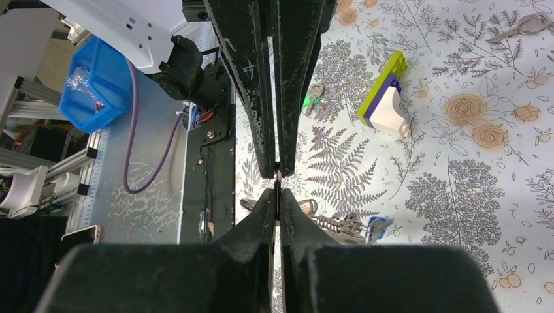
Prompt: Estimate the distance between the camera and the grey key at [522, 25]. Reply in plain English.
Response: The grey key at [522, 25] appears at a camera distance of 12.3 in.

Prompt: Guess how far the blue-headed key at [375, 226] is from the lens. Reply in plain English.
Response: The estimated depth of the blue-headed key at [375, 226] from the camera is 12.9 in.

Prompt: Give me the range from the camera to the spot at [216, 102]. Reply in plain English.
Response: The camera is separated from the spot at [216, 102] by 21.1 in.

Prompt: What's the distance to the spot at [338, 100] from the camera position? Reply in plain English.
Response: The camera sees the spot at [338, 100] at a depth of 16.3 in.

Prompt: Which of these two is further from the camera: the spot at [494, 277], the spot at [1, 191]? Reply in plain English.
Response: Of the spot at [494, 277] and the spot at [1, 191], the more distant from the viewpoint is the spot at [1, 191].

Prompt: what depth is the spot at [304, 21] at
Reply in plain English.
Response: In camera coordinates, the spot at [304, 21] has a depth of 3.8 in.

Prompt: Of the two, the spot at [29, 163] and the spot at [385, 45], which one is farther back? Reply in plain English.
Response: Between the spot at [29, 163] and the spot at [385, 45], the more distant from the lens is the spot at [29, 163].

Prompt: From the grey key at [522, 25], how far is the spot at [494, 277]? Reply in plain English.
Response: The direct distance between the grey key at [522, 25] and the spot at [494, 277] works out to 10.8 in.

